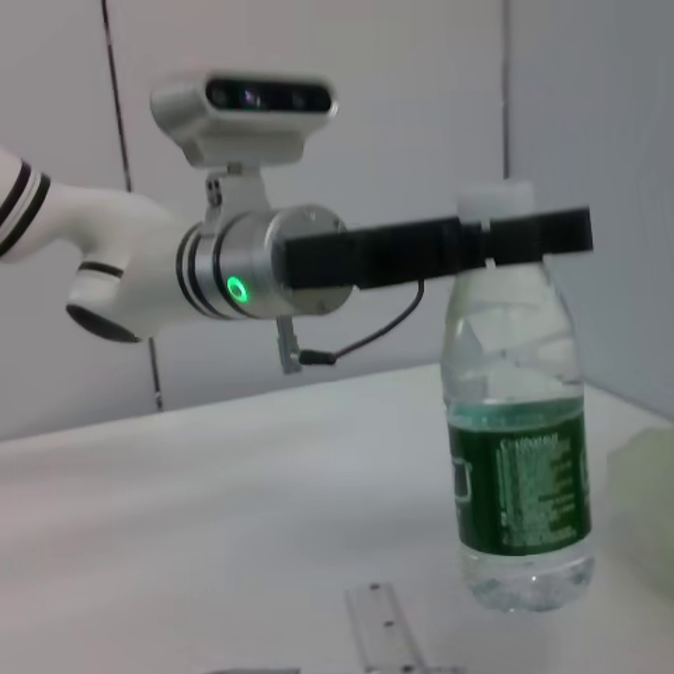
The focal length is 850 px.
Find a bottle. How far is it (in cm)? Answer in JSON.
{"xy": [513, 385], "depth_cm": 35.6}
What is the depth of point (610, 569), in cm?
53.6
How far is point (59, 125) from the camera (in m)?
0.772
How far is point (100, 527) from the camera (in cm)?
61.9
